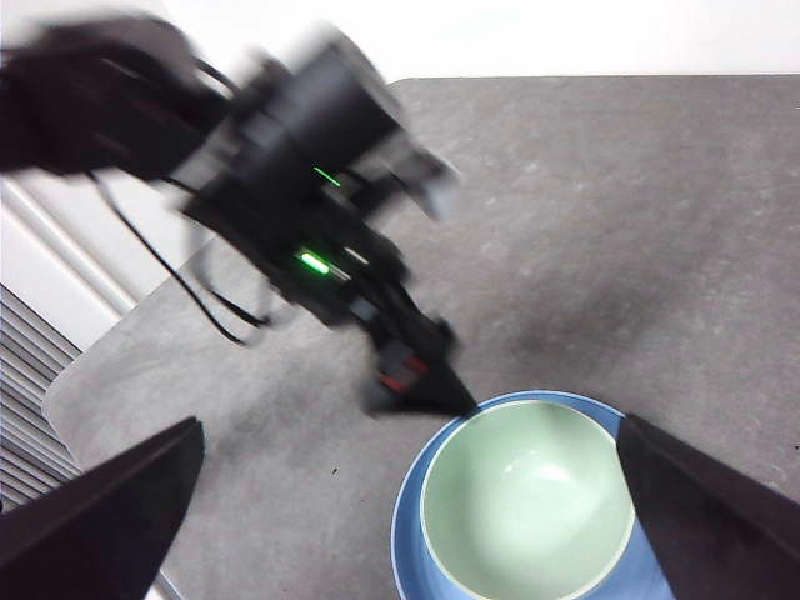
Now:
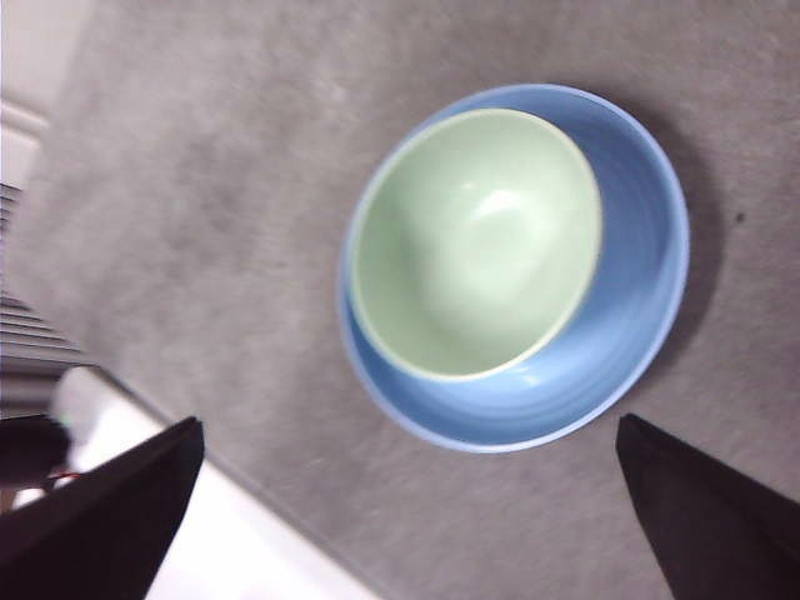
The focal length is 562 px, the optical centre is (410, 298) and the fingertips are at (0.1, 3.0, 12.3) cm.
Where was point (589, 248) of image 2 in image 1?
[619, 534]
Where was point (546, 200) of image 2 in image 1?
[587, 482]
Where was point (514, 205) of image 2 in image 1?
[558, 478]
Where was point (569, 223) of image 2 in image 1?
[604, 504]
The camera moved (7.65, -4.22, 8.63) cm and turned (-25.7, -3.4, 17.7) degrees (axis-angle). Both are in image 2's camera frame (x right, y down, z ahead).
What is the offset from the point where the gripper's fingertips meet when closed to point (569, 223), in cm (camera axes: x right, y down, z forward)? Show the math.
Match in image 1: (604, 504)
Lens distortion: small
With the camera's turn undone = (604, 504) rotated by (25.7, 3.4, -17.7) degrees = (649, 176)
Disparity in x = 649 - 569 = 80 px
Pixels from centre = 649 - 410 = 239 px
Depth = (focal length * move right - pixels from centre * move ahead) / disparity = (562 * 7.65 - 239 * 8.63) / 80 = (4299.3 - 2062.57) / 80 = 2236.73 / 80 = 28.0 cm
Right of the camera = (x - centre x) * depth / focal length = (569 - 410) * 28.0 / 562 = 7.9 cm
Down from the camera = (y - centre y) * depth / focal length = (223 - 298) * 28.0 / 562 = -3.7 cm
Offset = (right, down, depth) - fingertips = (7.9, -3.7, 28.0) - (0.1, 3.0, 12.3) = (7.8, -6.7, 15.7) cm
If I closed now, would that point be between the fingertips? no
